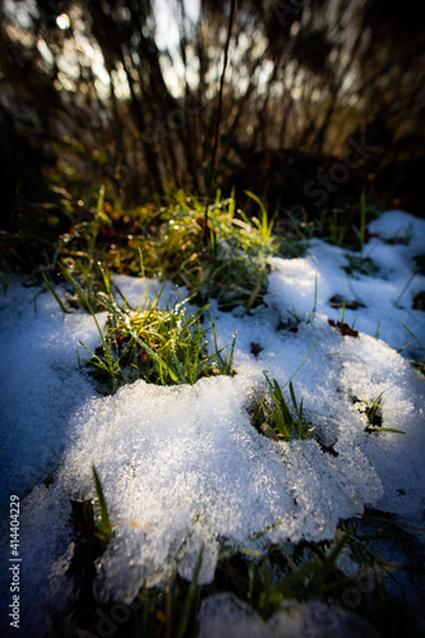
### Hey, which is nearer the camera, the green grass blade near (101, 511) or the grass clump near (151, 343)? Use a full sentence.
Between the grass clump near (151, 343) and the green grass blade near (101, 511), the nearer to the camera turns out to be the green grass blade.

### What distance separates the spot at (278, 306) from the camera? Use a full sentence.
The photo places the spot at (278, 306) at a depth of 404mm.

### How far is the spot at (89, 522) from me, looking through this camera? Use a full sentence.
Seen from the camera, the spot at (89, 522) lies at a depth of 231mm.

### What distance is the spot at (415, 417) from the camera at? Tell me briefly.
The spot at (415, 417) appears at a camera distance of 295mm.

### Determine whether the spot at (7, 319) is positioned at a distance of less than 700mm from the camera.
Yes.

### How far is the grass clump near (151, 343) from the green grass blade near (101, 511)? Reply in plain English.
Straight-line distance, the grass clump near (151, 343) to the green grass blade near (101, 511): 161mm.

